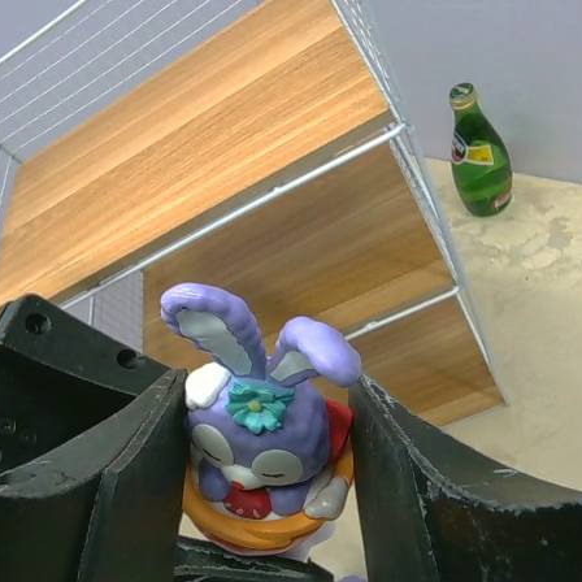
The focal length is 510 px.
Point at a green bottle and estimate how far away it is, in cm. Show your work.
Pixel: (482, 176)
Opposite edges: (451, 154), (503, 143)
Apparent span = √((503 - 451)² + (154 - 143)²) = 53 px
Physical span ≈ 6.0 cm
Depth = focal length × physical span / apparent span = 510 × 6.0 / 53 = 57.7 cm
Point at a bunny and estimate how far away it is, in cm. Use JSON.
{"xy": [266, 438], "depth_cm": 11.8}
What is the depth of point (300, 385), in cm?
12.1
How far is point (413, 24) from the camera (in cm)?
58.6
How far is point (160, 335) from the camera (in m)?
0.50
